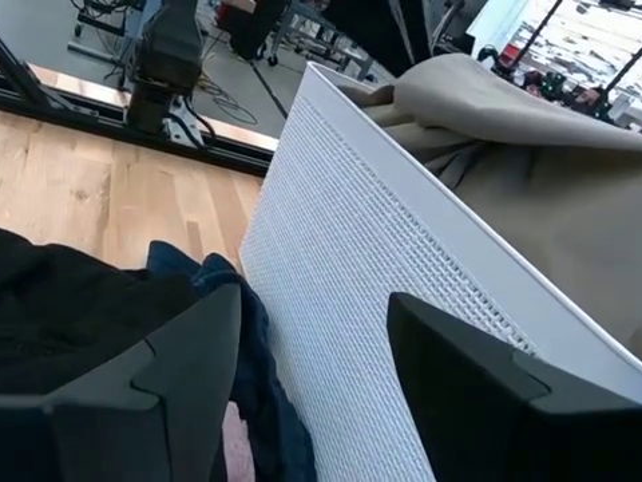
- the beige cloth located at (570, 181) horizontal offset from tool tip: Right: 163 mm
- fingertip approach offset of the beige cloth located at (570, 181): 151 mm
